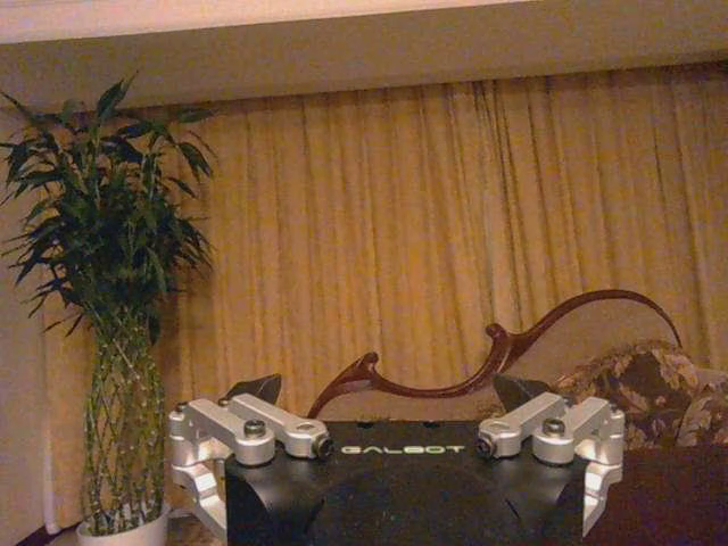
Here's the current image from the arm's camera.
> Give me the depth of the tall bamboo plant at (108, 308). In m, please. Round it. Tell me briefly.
About 1.8 m from the camera.
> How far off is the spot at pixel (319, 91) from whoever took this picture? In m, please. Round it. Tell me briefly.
The camera is 2.5 m from the spot at pixel (319, 91).
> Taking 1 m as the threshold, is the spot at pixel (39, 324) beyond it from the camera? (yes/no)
yes
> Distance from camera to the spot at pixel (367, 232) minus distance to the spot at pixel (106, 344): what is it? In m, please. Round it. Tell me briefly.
The spot at pixel (367, 232) is farther by 0.7 m.
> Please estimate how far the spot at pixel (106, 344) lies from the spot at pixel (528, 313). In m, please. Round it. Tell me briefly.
Approximately 2.1 m.
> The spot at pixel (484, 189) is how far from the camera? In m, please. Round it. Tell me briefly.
That's 2.5 m.
